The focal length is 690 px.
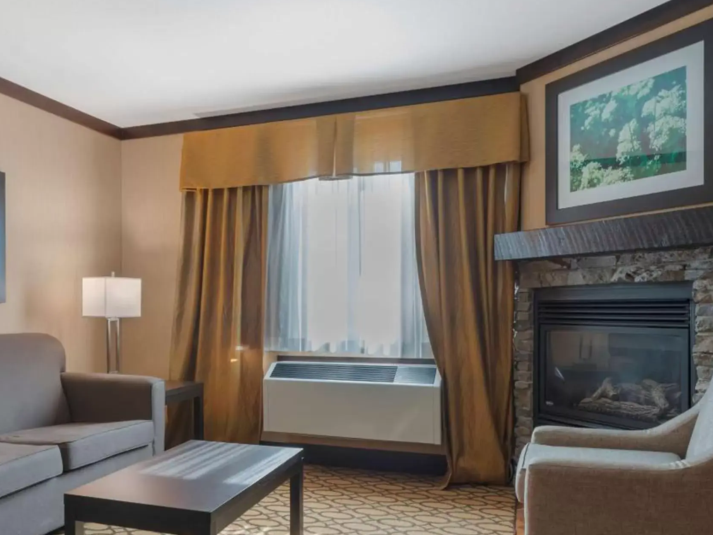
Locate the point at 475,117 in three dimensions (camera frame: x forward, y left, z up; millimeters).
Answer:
(4289, -678, 879)

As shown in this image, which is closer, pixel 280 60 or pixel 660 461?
pixel 660 461

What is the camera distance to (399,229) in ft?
14.9

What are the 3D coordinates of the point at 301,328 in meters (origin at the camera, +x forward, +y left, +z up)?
(4.67, 0.39, -0.42)

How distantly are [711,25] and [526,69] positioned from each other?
1046mm

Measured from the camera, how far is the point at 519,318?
4228mm

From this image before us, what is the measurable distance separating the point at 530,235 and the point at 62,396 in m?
2.78

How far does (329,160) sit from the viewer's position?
4.56m

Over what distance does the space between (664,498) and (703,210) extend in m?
1.30

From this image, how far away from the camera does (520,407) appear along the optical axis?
13.7ft

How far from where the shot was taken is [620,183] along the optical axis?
371 cm

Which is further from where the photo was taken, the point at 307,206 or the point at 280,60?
the point at 307,206

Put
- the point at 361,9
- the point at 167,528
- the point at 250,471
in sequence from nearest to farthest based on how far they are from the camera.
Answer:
the point at 167,528 → the point at 250,471 → the point at 361,9

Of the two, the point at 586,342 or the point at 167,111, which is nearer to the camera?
the point at 586,342

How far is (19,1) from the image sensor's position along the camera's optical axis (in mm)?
2976

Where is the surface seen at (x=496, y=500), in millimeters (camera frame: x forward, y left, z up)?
(3906, -760, -1296)

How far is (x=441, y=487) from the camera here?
13.5 ft

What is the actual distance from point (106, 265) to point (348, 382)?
2.00m

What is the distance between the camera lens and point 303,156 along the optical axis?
4.59 metres

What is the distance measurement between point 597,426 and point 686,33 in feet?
6.35

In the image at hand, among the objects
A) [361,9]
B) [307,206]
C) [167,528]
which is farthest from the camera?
[307,206]

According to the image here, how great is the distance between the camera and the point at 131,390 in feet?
12.1

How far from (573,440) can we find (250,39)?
2.47 metres
